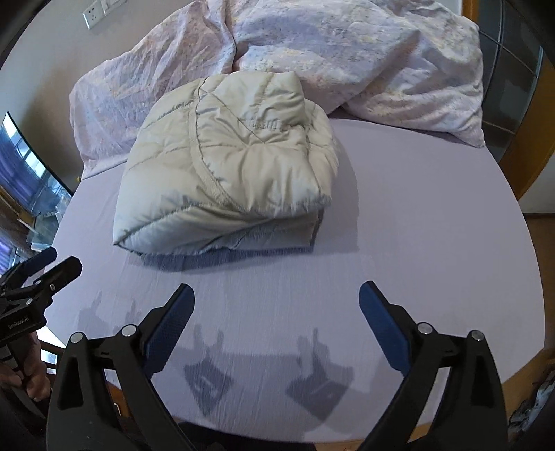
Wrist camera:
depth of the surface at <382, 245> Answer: 25.3 cm
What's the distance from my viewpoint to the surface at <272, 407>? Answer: 17.3 cm
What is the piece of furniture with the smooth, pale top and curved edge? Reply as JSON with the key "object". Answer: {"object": "table"}
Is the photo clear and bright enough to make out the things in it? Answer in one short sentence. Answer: Yes, the photo is well lit and mostly sharp.
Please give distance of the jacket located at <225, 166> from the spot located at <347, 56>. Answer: 31.1 cm
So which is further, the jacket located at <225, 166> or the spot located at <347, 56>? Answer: the spot located at <347, 56>
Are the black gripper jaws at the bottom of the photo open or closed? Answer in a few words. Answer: They are wide open.
